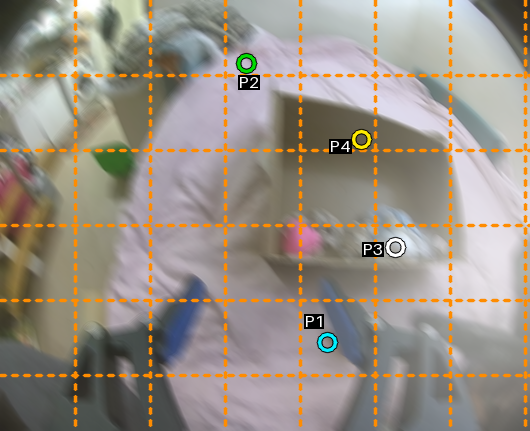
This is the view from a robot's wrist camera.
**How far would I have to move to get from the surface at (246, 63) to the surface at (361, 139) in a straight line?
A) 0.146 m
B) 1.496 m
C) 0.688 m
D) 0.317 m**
C) 0.688 m

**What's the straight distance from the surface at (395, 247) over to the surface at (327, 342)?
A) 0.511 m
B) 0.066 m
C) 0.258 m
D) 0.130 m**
D) 0.130 m

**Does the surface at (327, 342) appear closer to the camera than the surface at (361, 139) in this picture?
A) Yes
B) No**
A) Yes

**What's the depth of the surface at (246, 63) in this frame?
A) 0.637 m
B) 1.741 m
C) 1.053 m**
A) 0.637 m

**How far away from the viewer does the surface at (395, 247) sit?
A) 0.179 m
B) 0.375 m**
A) 0.179 m

